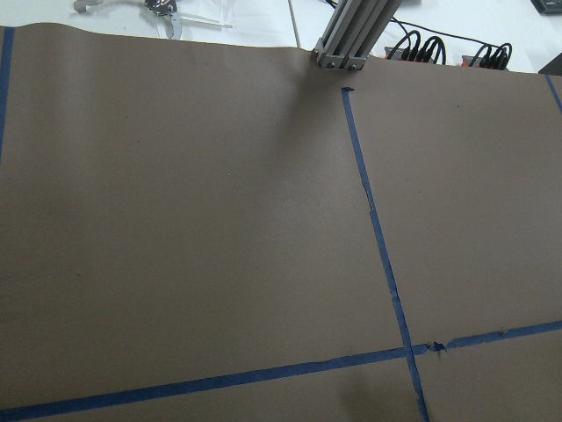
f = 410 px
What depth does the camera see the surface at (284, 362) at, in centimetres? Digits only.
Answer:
40
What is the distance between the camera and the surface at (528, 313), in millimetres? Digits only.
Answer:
498
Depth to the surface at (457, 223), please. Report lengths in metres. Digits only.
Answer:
0.52
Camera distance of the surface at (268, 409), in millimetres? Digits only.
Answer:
376
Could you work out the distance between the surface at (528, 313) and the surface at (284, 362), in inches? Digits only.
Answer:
12
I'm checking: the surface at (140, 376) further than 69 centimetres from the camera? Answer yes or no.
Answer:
no
